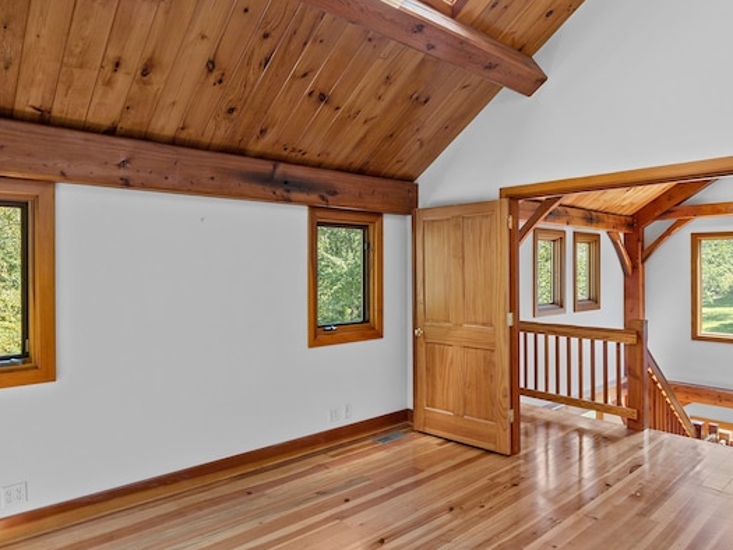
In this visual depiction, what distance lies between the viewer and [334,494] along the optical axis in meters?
3.38

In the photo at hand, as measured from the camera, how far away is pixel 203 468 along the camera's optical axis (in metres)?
3.56

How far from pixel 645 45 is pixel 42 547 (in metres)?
4.69

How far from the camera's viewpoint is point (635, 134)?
353 centimetres

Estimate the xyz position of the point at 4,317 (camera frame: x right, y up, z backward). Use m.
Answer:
(-2.06, -0.24, -2.84)

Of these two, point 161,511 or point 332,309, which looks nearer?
point 161,511

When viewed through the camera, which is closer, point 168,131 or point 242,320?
point 168,131

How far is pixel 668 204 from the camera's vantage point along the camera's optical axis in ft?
24.1

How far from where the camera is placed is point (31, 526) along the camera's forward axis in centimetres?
281

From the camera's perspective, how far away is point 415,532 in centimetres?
292

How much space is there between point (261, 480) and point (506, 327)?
7.06 feet

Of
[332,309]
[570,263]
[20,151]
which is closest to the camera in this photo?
[20,151]

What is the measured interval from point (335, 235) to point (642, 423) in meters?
3.23

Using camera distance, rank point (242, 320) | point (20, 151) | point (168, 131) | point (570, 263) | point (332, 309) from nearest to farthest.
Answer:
point (20, 151), point (168, 131), point (242, 320), point (332, 309), point (570, 263)

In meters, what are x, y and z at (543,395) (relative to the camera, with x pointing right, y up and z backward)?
(1.74, -1.19, -5.19)

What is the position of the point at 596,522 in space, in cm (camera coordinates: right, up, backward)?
(133, -144, -308)

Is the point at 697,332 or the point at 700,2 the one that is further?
the point at 697,332

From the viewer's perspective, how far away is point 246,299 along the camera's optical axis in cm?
378

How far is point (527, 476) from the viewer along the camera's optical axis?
3.75m

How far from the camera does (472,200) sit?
4440 millimetres

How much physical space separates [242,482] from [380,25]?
3048 millimetres

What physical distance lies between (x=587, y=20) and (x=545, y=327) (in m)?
2.76

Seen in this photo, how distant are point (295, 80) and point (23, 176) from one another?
5.47ft
